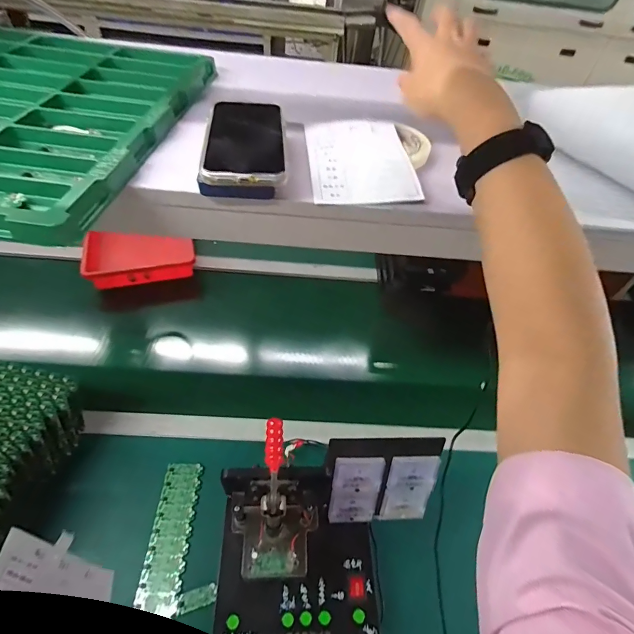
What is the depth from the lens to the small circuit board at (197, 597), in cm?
53.2
